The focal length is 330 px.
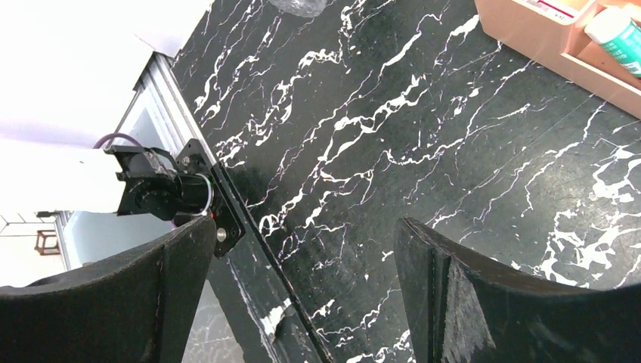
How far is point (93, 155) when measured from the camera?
377 millimetres

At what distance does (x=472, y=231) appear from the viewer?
1.007ft

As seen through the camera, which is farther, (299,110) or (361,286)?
(299,110)

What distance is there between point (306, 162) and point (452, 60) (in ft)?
0.660

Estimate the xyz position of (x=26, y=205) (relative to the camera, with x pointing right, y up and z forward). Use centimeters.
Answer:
(-30.1, -2.1, 33.2)

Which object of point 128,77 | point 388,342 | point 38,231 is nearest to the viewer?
point 388,342

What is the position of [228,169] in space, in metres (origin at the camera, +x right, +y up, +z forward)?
(-0.140, 0.024, 0.499)

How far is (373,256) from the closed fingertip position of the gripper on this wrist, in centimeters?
22.9

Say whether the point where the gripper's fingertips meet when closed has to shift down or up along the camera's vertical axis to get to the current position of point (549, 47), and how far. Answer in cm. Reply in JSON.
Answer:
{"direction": "up", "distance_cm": 12.1}

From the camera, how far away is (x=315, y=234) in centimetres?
40.4

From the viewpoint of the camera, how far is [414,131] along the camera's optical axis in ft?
1.129

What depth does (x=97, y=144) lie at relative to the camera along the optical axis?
0.725 m

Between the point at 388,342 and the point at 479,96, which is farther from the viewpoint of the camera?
the point at 388,342

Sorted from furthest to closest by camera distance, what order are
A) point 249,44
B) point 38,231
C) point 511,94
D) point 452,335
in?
point 38,231
point 249,44
point 511,94
point 452,335

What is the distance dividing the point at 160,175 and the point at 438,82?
0.341m

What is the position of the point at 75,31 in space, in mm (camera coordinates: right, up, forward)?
(-403, 253, 535)

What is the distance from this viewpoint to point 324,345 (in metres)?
0.387

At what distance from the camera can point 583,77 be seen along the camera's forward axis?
0.824 feet

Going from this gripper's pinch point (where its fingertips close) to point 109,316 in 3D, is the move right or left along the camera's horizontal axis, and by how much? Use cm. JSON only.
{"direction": "left", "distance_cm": 3.9}

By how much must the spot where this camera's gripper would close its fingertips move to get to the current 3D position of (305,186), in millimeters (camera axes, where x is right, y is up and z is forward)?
(-12, 15, 269)

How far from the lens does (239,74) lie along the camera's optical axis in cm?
50.0

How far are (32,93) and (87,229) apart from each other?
32.7 centimetres

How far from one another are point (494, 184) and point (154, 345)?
0.296 metres

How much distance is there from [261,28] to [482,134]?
347 mm

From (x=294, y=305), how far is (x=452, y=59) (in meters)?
0.337

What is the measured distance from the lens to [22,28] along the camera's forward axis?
496mm
